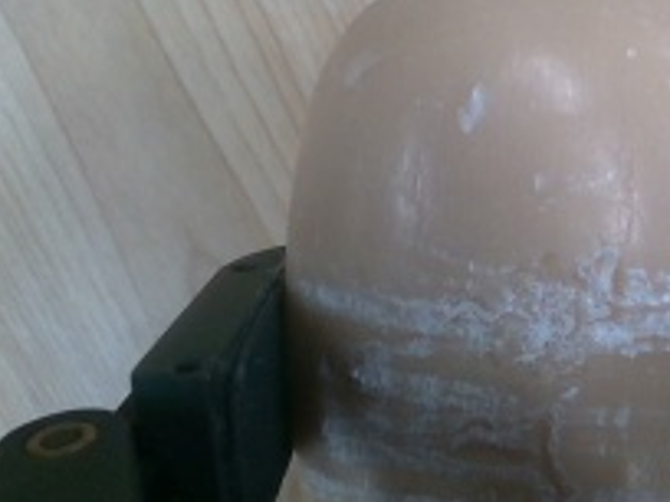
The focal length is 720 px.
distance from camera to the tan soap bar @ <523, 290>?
6.7 cm.
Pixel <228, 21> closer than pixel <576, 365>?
No.
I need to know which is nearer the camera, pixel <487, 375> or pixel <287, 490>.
Pixel <487, 375>.
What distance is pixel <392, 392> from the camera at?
7.5 cm.
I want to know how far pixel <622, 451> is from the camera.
7.1 cm.
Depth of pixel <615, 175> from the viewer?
6.5 cm.
